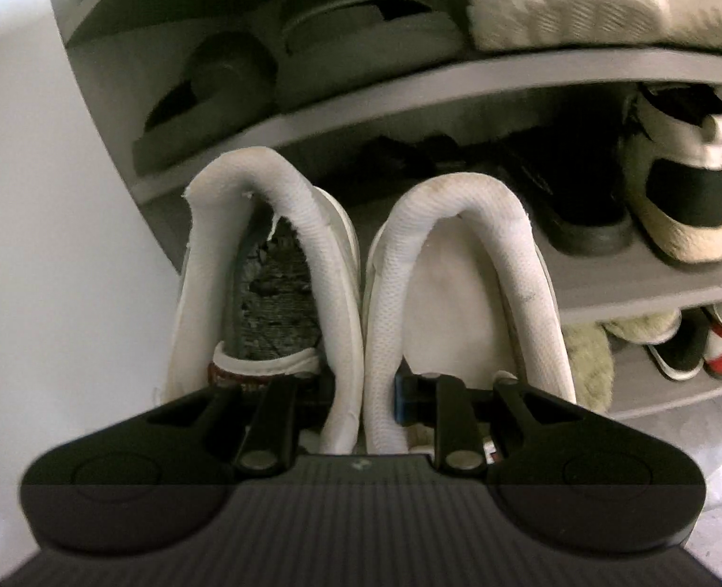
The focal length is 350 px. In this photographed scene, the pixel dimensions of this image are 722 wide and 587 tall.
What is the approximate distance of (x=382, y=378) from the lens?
0.108 meters

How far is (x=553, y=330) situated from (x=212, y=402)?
0.106 m

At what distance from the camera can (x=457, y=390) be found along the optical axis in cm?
9.0

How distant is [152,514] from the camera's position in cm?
4.0

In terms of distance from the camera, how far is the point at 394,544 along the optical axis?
4.0 cm

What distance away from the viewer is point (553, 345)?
10.5 cm

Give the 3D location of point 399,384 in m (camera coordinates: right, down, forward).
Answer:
(0.011, 0.027, 0.104)

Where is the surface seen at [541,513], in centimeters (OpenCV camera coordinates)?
(2.8, 3.4, 4.2)

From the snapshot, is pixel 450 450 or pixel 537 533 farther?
pixel 450 450

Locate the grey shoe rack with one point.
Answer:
(451, 89)

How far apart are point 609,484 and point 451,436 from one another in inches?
1.35

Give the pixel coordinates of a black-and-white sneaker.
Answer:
(678,195)

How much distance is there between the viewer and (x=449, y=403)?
8.2 cm

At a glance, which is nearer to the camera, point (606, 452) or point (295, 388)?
point (606, 452)

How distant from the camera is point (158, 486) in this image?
0.047 meters

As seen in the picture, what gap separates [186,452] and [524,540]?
0.060 metres

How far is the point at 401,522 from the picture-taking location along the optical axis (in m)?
0.044

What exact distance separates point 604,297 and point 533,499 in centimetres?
26.2

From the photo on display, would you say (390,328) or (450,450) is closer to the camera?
(450,450)
